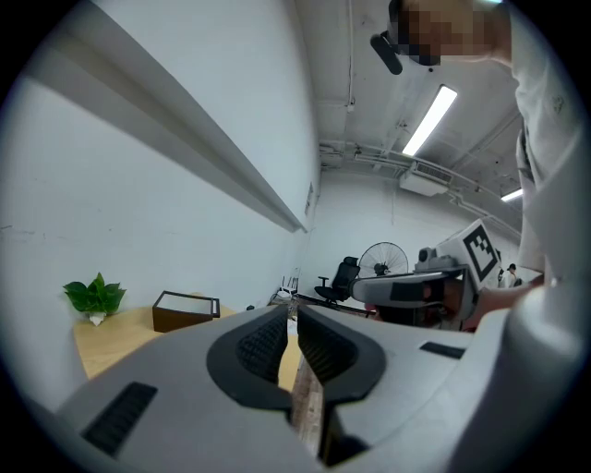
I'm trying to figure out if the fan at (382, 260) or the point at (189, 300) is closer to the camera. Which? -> the point at (189, 300)
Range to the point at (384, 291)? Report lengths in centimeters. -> 12.1 centimeters
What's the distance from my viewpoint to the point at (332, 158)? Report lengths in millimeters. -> 2799 millimeters
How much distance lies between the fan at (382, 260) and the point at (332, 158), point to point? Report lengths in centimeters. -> 233.1 centimeters
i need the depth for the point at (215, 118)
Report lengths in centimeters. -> 38.5 centimeters
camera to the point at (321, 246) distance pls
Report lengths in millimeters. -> 3103 millimeters
